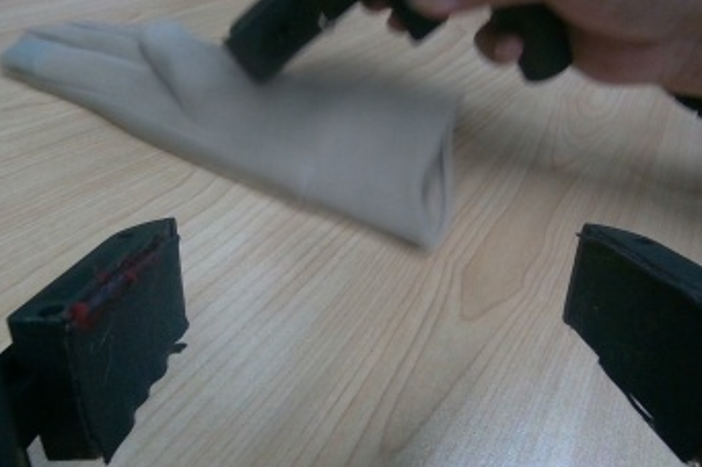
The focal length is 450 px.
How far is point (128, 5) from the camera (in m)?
0.318
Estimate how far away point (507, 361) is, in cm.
15.4
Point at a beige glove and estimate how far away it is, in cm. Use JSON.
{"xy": [309, 145], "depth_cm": 21.0}
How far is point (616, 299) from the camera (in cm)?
8.0
